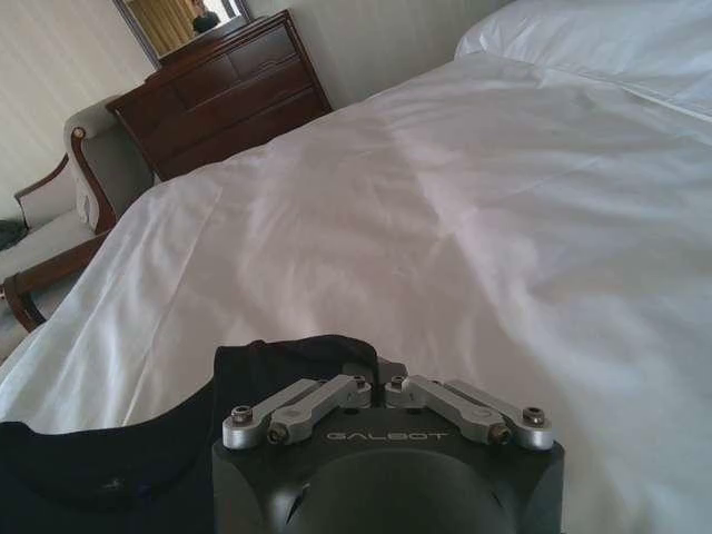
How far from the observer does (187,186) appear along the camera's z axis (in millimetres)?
1099

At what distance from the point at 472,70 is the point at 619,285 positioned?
793 millimetres

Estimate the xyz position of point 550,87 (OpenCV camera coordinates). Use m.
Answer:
(0.322, -0.297, 0.700)

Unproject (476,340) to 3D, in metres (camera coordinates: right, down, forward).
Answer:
(0.102, 0.057, 0.352)

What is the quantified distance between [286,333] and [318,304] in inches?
1.82

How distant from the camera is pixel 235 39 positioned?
2.363 meters

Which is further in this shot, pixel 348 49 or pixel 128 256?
pixel 348 49

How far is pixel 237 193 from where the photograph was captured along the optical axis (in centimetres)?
91.0

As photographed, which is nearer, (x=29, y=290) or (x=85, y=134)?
(x=29, y=290)

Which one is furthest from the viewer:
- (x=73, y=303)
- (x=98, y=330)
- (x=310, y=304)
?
(x=73, y=303)

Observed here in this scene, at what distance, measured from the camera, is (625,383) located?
273 millimetres

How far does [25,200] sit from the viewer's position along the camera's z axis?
10.163ft

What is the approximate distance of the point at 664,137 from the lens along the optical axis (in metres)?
0.457

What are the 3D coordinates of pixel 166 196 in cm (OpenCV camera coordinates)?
(-47.6, -19.0, 111.6)

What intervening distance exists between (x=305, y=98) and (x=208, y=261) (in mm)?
2124

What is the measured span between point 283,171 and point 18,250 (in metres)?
2.711

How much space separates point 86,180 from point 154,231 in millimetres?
1874

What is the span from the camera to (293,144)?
103.4 centimetres

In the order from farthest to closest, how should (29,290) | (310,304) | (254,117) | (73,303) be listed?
(254,117) > (29,290) > (73,303) > (310,304)

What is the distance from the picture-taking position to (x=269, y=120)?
2593mm

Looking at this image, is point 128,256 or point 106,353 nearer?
point 106,353

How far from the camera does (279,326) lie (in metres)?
0.471

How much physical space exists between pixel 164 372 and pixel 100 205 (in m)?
2.412
